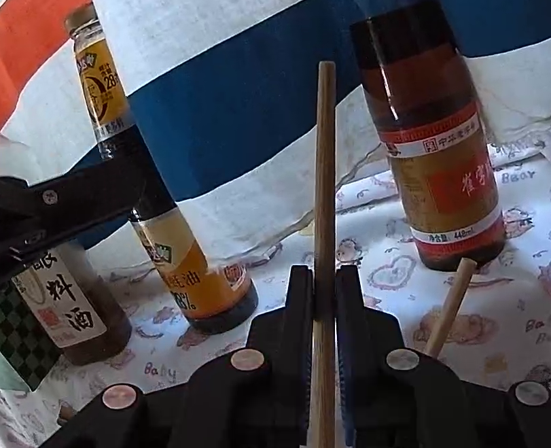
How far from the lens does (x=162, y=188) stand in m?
0.263

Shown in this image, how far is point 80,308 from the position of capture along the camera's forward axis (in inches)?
12.20

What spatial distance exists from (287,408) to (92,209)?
95 millimetres

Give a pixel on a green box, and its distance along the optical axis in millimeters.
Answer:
[4, 342], 304 millimeters

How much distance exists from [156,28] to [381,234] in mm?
226

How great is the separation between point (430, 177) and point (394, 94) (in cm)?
5.2

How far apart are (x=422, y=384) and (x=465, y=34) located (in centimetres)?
18.3

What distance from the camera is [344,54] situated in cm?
23.3

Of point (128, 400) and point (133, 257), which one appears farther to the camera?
point (133, 257)

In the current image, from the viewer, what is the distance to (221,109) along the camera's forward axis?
20.4 cm

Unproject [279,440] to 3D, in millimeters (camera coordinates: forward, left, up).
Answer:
(72, 0, -41)

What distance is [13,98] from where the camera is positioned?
11.35 inches

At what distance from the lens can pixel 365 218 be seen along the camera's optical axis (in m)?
0.330

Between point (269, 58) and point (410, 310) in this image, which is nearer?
point (269, 58)

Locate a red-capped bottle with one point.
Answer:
[423, 118]

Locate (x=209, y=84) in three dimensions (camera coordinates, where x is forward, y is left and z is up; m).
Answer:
(0.198, 0.034, 0.068)

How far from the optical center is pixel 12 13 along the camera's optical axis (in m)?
0.247

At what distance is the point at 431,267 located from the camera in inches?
10.22

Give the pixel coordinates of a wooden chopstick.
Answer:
[324,151]

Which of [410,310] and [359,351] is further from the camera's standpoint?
[410,310]
